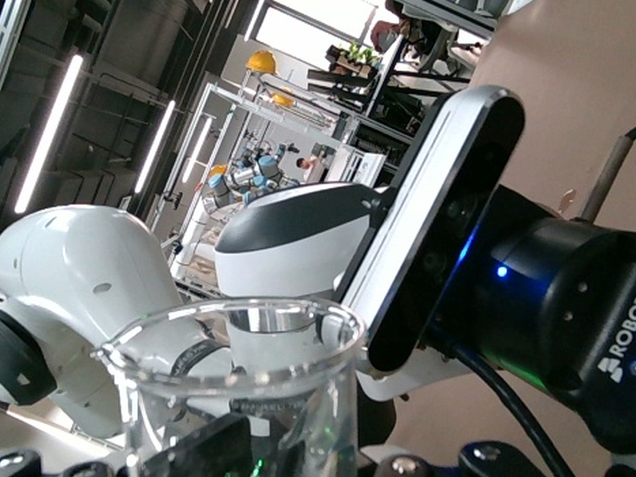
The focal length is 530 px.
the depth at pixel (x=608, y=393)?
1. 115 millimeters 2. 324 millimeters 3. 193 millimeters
3
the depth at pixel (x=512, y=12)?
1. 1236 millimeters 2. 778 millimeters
1
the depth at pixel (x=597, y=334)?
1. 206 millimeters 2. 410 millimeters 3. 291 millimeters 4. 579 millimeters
1
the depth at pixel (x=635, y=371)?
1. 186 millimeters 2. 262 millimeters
1
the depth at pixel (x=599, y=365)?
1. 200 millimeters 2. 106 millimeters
1
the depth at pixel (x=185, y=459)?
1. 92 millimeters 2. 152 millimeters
1
